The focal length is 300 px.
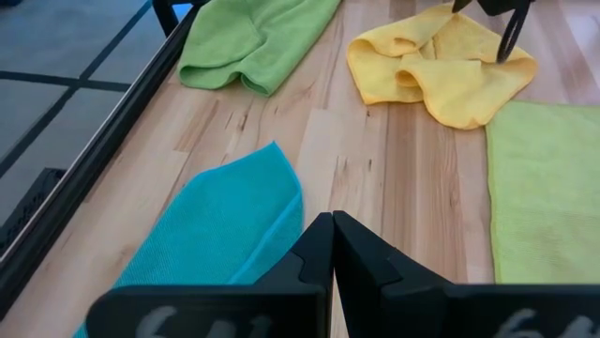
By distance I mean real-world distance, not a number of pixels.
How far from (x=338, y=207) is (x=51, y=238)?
0.965ft

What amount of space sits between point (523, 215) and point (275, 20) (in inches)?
17.63

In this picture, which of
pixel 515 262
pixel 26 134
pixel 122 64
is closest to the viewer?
pixel 515 262

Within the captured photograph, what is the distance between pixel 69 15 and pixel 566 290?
3.092 m

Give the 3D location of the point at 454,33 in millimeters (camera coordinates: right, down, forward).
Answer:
(223, -204, 444)

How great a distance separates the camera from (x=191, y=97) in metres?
0.420

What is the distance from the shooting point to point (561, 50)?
425 millimetres

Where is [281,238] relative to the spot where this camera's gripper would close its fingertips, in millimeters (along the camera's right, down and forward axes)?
(-30, 43, 177)

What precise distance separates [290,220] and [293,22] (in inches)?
13.94

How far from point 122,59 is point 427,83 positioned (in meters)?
2.100

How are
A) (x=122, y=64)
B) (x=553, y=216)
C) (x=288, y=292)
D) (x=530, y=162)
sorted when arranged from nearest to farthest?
(x=288, y=292) → (x=553, y=216) → (x=530, y=162) → (x=122, y=64)

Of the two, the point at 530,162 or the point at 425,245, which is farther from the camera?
the point at 530,162

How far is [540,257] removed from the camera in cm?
26.8

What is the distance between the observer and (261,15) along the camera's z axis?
508 mm

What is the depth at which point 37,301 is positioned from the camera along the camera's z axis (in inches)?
10.82

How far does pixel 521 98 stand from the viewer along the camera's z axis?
378 millimetres

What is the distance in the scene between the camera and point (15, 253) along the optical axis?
0.943 feet

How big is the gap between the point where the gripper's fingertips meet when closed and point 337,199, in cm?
20.8

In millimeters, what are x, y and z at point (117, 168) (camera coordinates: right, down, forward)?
(-218, -4, 356)

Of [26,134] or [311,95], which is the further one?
[26,134]

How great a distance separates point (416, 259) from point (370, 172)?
4.00 inches

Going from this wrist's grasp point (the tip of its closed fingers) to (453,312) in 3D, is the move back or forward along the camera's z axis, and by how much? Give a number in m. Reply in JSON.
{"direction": "back", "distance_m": 0.074}

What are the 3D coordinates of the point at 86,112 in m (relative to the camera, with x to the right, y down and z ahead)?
(-1.182, -0.328, 1.645)

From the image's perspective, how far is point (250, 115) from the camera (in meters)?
0.391

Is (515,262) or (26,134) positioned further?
(26,134)

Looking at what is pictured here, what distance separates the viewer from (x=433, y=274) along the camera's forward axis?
0.062 m

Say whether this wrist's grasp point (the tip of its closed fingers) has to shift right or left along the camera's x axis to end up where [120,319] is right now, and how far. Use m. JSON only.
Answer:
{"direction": "left", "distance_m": 0.032}
